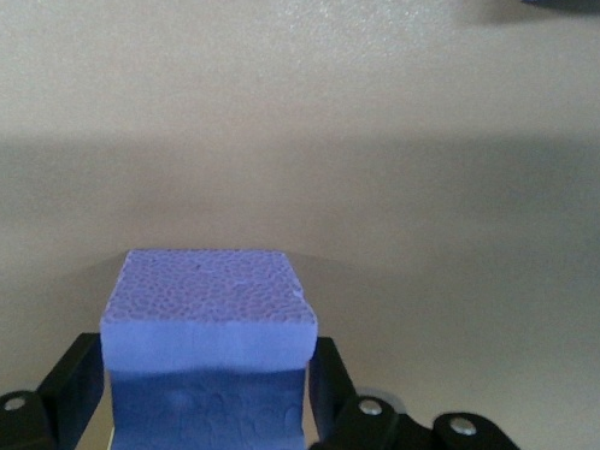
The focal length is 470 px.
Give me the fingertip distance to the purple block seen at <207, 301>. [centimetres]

~4.5 centimetres.

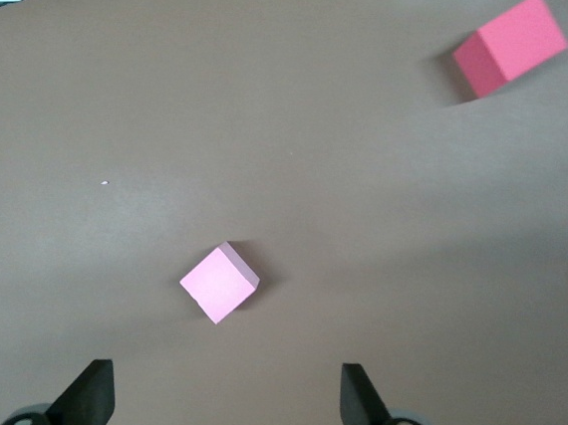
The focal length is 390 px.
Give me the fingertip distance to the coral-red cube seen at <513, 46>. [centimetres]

~41.5 centimetres.

